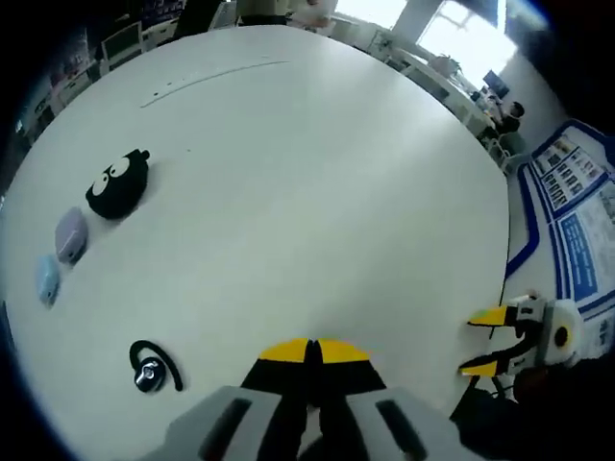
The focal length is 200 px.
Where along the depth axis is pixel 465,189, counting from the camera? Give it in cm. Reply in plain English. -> The distance between the lens and pixel 465,189 is 26.4 centimeters.
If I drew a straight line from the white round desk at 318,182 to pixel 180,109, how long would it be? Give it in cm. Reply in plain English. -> Going straight from the white round desk at 318,182 to pixel 180,109 covers 22.0 centimeters.
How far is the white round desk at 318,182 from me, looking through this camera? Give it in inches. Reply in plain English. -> The z-distance from the camera to the white round desk at 318,182 is 7.2 inches.
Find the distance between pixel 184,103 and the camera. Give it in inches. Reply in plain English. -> Relative to the camera, pixel 184,103 sits at a depth of 7.4 inches.
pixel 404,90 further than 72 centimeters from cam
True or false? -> false
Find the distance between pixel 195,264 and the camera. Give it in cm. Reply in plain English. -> The range from the camera to pixel 195,264 is 13.3 centimeters.
